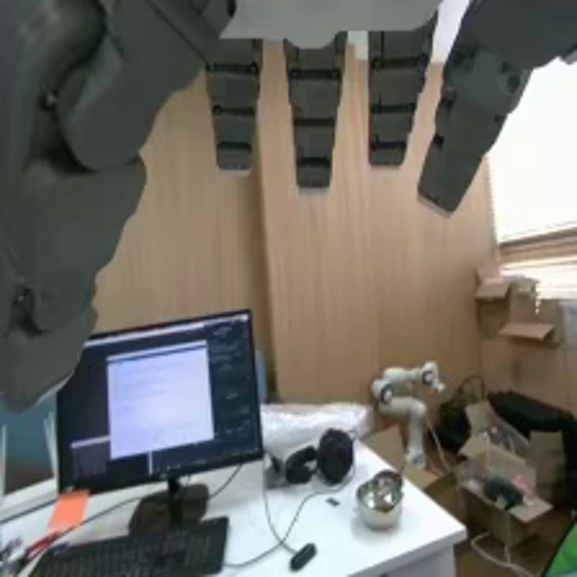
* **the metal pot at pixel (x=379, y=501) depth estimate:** 2.7 feet
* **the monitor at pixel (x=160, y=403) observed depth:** 3.2 feet
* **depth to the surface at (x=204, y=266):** 8.6 feet
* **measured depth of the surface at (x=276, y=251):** 8.7 feet
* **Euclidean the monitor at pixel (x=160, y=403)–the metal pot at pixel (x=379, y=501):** 2.0 feet
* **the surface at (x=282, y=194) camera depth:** 8.8 feet
